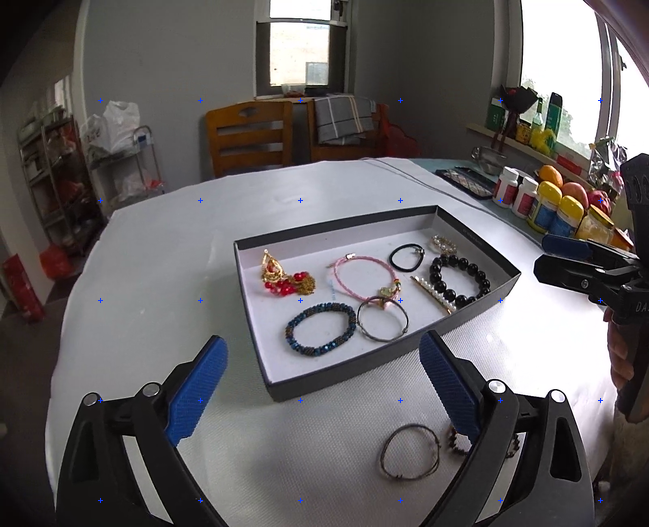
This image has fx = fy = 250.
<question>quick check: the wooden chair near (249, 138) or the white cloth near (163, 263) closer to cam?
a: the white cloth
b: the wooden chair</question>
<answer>a</answer>
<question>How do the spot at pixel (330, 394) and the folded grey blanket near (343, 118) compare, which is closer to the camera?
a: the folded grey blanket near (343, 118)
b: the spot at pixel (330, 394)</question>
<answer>b</answer>
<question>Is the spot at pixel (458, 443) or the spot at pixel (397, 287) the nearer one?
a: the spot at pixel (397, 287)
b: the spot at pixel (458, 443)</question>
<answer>b</answer>
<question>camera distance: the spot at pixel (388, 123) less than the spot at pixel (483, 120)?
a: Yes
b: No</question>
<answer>b</answer>
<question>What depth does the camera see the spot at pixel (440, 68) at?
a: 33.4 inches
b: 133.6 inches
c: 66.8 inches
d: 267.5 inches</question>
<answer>a</answer>
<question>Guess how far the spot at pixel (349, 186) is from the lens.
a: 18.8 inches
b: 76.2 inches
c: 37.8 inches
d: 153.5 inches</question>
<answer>a</answer>
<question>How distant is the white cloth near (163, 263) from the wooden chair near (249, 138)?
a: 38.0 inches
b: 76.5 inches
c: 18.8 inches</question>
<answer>a</answer>
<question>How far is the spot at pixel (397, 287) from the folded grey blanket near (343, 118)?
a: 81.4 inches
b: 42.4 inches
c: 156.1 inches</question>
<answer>b</answer>
